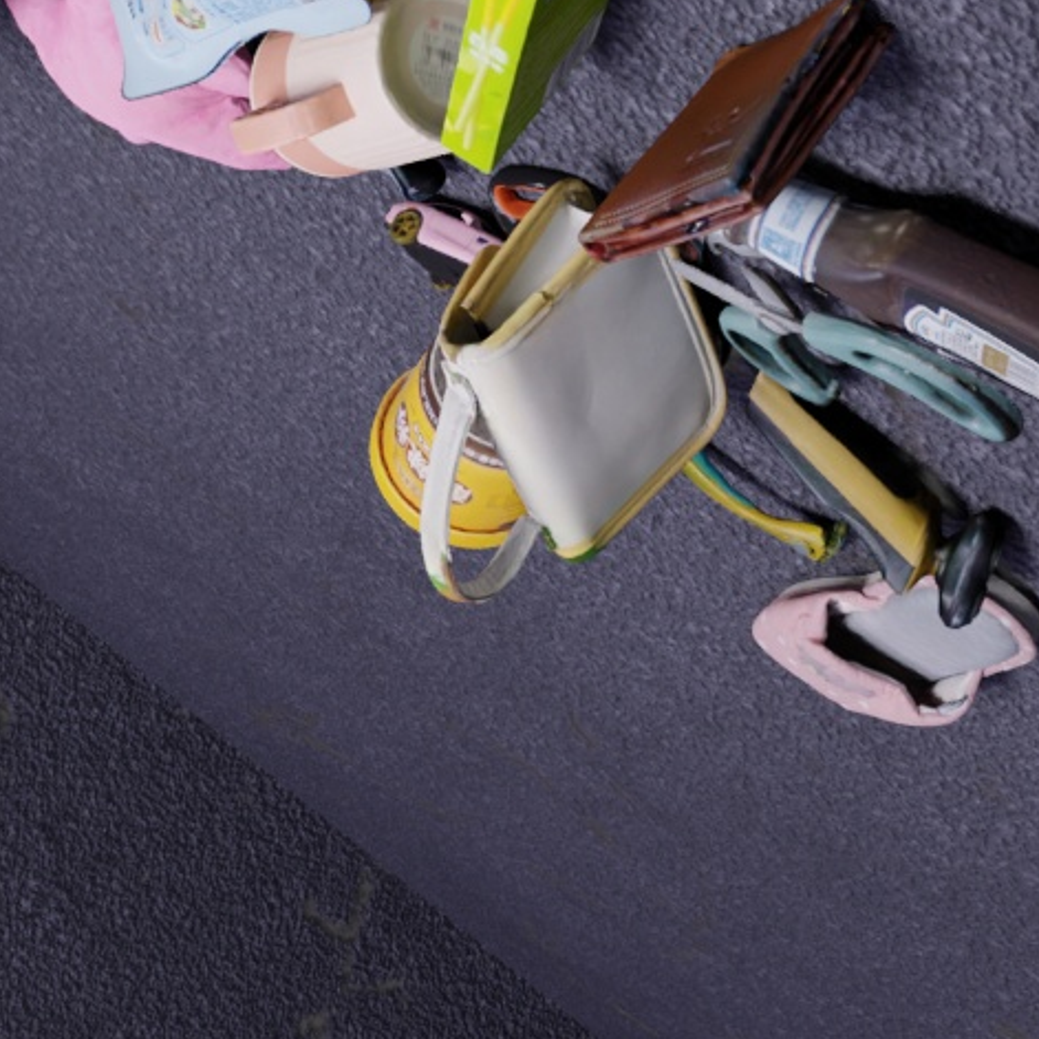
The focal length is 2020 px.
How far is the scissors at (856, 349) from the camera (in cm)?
91.2
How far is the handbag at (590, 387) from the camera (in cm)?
94.4
